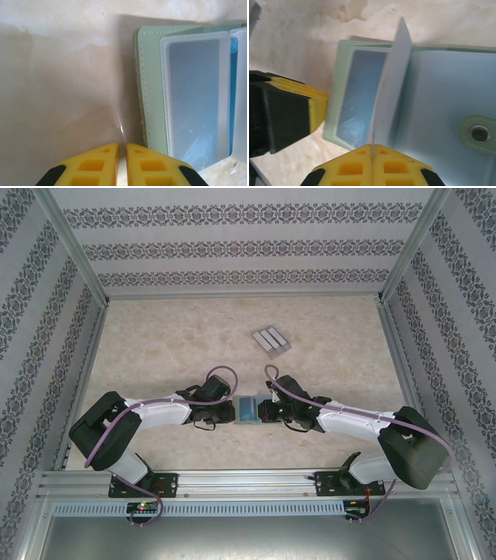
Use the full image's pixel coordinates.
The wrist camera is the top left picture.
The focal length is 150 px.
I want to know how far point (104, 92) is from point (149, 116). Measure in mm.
28 millimetres
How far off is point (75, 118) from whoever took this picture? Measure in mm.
80 millimetres
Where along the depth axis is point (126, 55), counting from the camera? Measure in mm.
86 millimetres
